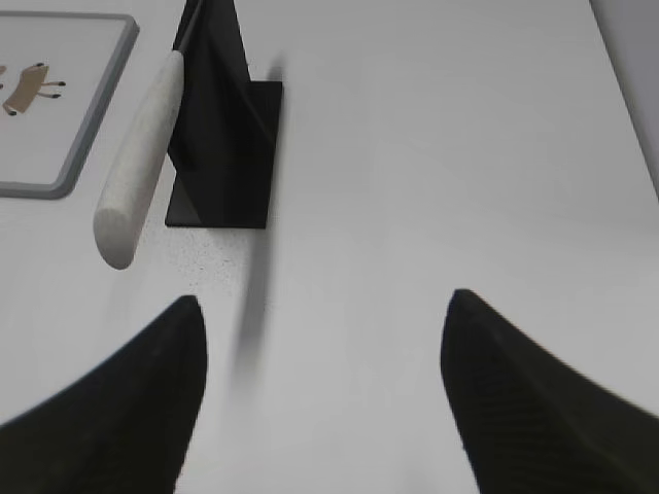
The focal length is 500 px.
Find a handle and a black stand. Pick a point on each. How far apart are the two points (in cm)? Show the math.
Handle: pixel (127, 196), depth ≈ 22.6 cm
Black stand: pixel (222, 144), depth ≈ 36.6 cm
Gap across the image ≈ 4.8 cm
Depth gap = 36.6 - 22.6 = 14.0 cm
Total distance = sqrt(gap across the image^2 + depth gap^2) = sqrt(4.8^2 + 14.0^2) = 14.8 cm
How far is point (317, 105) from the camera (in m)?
0.451
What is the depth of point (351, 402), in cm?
32.1
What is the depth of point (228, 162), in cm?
37.9
